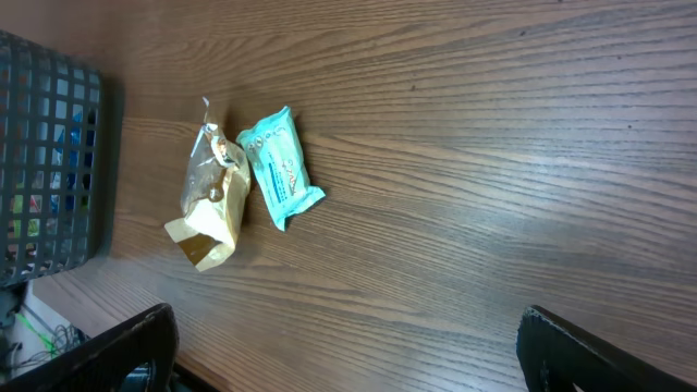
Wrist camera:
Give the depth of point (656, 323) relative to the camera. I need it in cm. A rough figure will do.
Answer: 26 centimetres
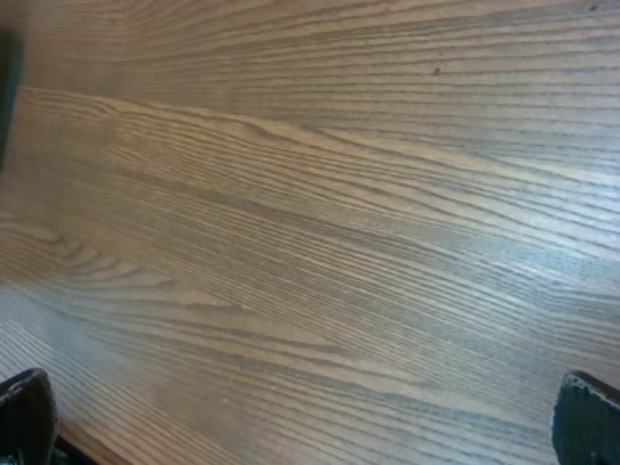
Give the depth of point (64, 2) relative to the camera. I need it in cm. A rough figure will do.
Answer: 61 centimetres
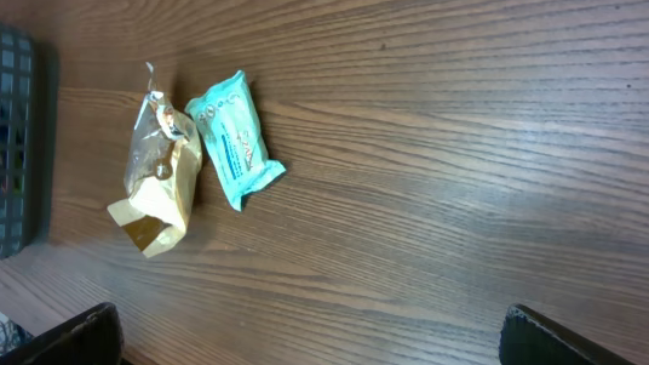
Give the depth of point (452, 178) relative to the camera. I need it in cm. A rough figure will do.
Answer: 33 centimetres
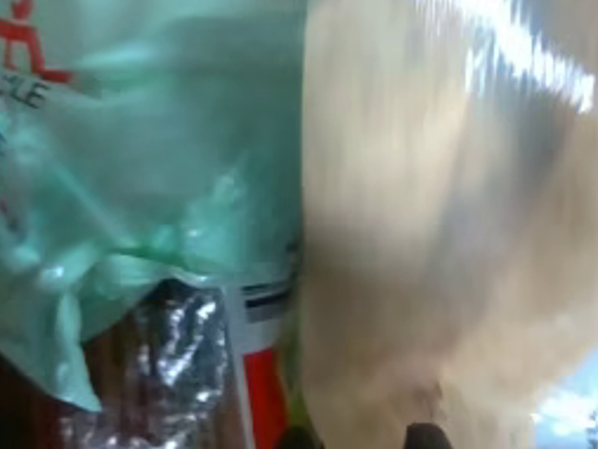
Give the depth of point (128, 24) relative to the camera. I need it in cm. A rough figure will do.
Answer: 12 centimetres
